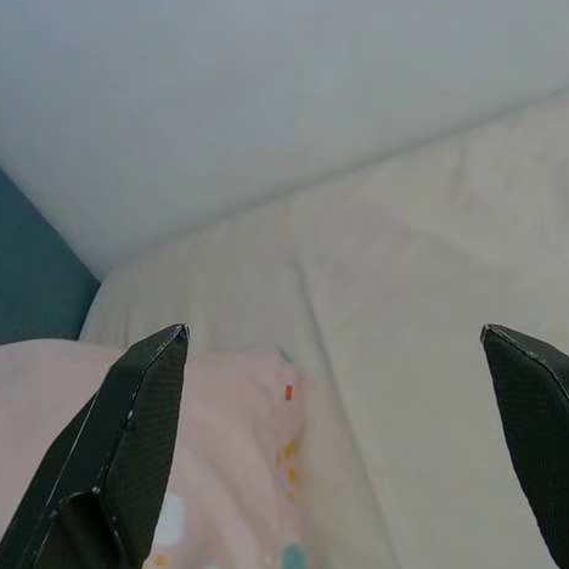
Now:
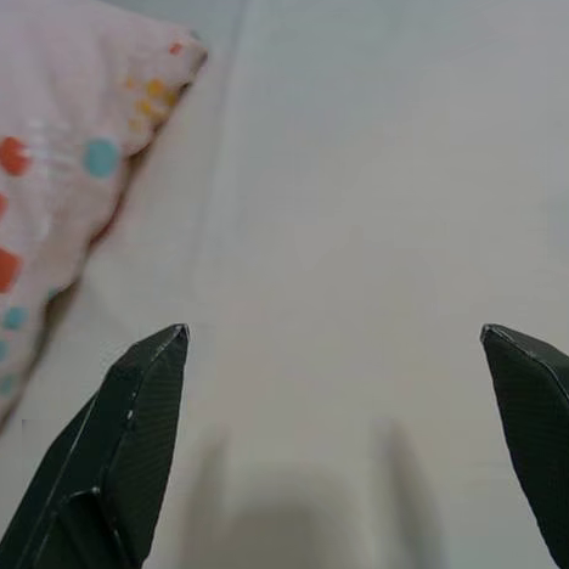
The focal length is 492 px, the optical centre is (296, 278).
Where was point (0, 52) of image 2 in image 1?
[202, 510]
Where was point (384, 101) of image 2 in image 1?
hidden
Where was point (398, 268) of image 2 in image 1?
out of view
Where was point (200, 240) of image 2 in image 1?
out of view
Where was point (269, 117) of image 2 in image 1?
[423, 465]
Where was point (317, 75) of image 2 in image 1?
[444, 403]
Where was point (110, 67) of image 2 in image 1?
[268, 456]
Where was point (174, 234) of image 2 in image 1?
out of view
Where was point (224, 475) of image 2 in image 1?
out of view
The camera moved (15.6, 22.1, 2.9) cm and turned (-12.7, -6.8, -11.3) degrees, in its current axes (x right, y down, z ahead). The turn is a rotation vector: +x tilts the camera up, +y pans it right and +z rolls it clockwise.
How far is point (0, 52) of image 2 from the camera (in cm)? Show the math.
Same point in image 1: (202, 510)
Lens distortion: small
Without the rotation = (202, 510) rotated by (12.7, 6.8, 11.3) degrees = (236, 370)
Disparity in y = 370 - 52 = 318 px
Pixels from centre = 370 - 278 = 92 px
Depth = (focal length * move down - pixels from centre * move ahead) / disparity = (492 * 22.1 - 92 * 2.9) / 318 = (10873.2 - 266.8) / 318 = 10606.4 / 318 = 33.4 cm
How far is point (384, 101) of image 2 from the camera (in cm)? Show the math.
Same point in image 1: hidden, so can't triangulate
Depth by eye: about 36.8 cm
